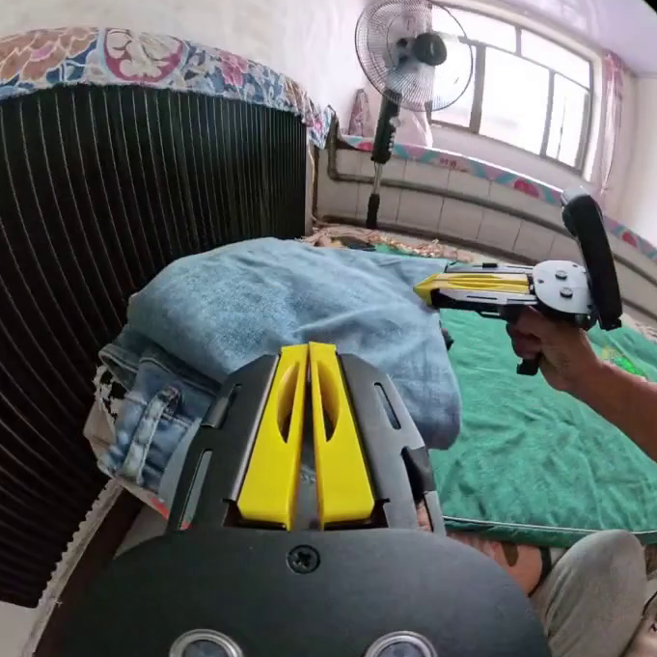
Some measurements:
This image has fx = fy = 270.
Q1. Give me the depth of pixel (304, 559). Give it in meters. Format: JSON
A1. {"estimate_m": 0.045}

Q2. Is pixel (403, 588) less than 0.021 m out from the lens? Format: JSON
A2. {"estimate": false}

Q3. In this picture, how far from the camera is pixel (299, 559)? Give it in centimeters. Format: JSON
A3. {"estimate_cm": 4.5}

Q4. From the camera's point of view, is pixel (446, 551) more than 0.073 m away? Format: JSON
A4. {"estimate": false}

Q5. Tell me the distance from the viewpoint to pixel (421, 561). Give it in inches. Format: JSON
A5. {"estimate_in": 1.7}

